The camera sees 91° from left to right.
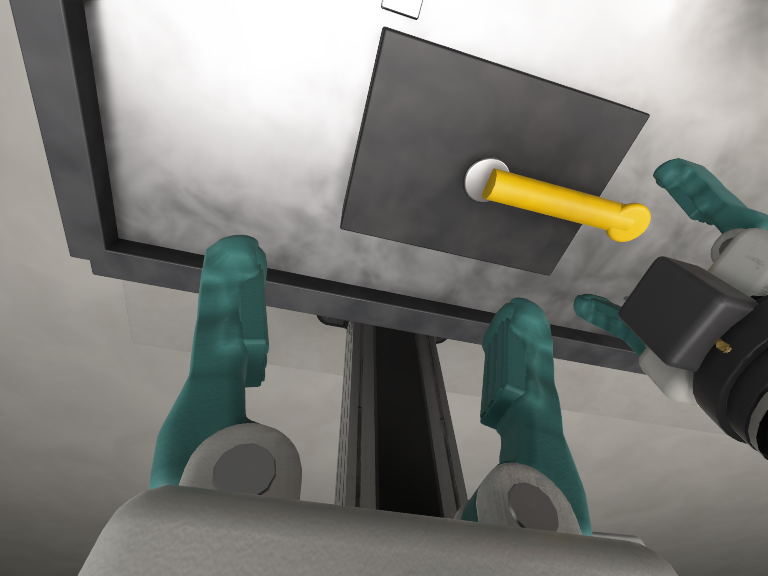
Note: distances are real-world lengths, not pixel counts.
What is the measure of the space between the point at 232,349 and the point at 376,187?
0.269m

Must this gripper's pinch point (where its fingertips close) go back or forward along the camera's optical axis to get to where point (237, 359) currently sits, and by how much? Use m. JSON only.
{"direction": "back", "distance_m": 0.044}

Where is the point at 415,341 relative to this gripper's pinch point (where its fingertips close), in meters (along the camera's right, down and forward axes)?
(0.080, 0.133, 0.835)

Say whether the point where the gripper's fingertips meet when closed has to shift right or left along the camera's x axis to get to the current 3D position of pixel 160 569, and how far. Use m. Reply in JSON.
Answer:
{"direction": "left", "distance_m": 0.021}

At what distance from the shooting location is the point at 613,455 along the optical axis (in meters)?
2.040

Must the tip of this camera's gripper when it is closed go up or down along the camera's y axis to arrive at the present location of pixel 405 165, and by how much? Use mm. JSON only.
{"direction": "up", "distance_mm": 105}

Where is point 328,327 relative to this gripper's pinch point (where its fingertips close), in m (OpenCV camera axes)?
(-0.209, 0.147, 1.310)

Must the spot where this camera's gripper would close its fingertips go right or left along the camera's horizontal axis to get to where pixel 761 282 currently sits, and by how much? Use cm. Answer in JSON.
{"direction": "right", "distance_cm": 13.5}

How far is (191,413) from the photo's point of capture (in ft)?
0.219

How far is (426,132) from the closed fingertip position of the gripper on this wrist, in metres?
0.223

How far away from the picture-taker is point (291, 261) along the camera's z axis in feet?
1.402

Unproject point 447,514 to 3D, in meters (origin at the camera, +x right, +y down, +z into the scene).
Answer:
(0.105, 0.376, 0.629)

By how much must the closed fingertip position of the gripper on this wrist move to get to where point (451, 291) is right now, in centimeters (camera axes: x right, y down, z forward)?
(8.2, 0.2, 33.7)

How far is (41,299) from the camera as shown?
4.335ft

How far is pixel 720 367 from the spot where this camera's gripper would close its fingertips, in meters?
0.121

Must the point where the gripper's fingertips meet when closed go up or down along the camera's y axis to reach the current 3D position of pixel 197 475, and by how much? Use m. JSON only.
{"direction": "down", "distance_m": 0.026}

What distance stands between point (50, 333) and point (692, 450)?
3047 millimetres

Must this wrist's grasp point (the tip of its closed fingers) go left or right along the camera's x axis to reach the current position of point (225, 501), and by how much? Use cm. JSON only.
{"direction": "left", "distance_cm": 1.8}

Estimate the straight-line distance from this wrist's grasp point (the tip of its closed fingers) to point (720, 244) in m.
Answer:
0.158

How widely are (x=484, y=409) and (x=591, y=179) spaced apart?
0.305 meters
